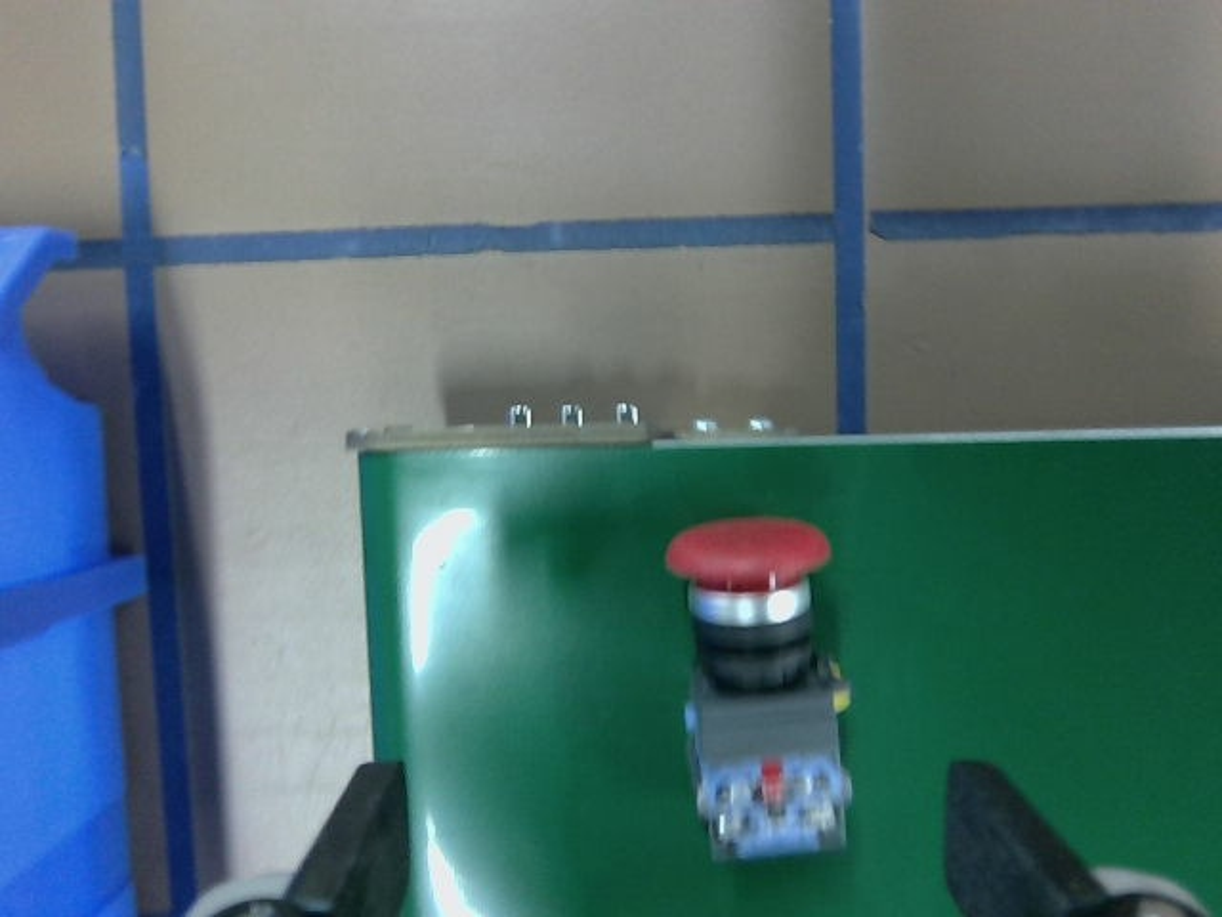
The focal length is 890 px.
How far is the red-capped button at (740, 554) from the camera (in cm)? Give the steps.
True span ≈ 4.3 cm
Opposite edges: (667, 554), (829, 554)
Apparent span = 829 − 667 = 162 px
Distance from the camera = focal length × true span ÷ apparent span = 890 × 4.3 ÷ 162 = 23.6 cm
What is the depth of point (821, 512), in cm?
23.4
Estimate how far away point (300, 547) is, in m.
0.31
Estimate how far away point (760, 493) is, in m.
0.23
